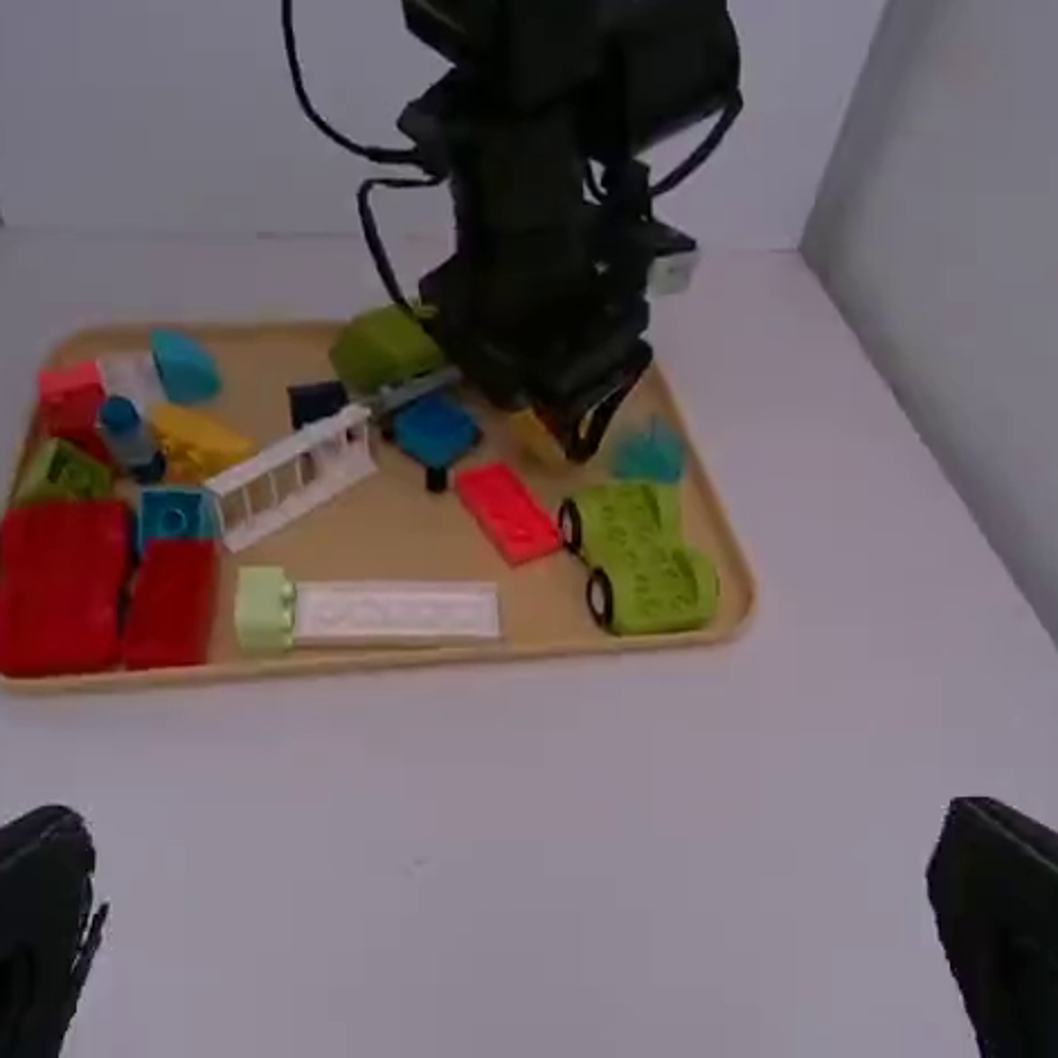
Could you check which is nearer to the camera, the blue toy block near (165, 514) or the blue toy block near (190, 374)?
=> the blue toy block near (165, 514)
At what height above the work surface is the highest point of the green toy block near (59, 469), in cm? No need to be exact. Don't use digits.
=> three centimetres
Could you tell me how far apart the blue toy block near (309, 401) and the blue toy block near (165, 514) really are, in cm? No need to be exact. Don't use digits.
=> ten centimetres
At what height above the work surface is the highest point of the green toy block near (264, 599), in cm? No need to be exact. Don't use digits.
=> three centimetres
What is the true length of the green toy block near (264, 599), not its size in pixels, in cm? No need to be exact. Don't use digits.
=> four centimetres
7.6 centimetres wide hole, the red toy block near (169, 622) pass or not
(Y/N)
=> Y
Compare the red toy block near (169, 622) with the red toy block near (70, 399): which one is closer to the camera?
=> the red toy block near (169, 622)
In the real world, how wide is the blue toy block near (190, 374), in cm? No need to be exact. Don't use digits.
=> three centimetres
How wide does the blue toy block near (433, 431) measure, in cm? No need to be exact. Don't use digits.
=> four centimetres
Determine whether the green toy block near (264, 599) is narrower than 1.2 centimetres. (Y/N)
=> N
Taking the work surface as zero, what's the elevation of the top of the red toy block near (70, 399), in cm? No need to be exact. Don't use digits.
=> four centimetres
